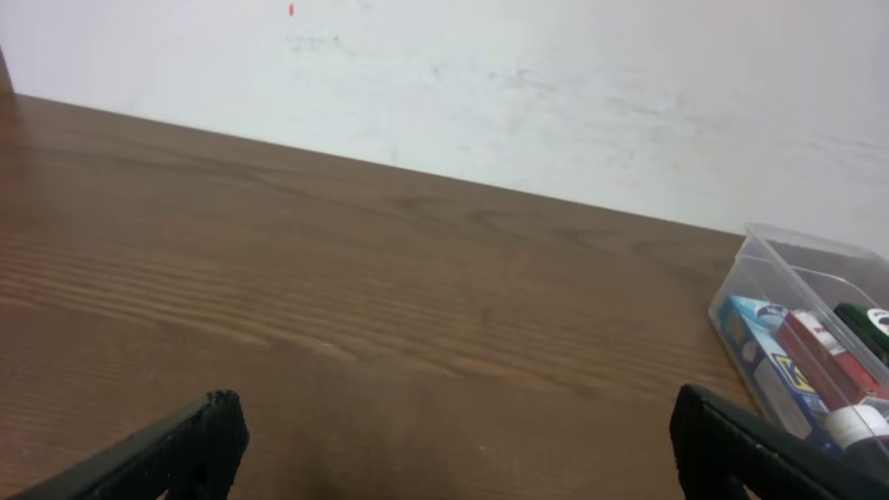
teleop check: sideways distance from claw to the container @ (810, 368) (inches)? Right: 10.8 in
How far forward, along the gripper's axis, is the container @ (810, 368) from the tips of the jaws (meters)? About 0.194 m
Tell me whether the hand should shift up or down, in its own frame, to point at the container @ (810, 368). Down
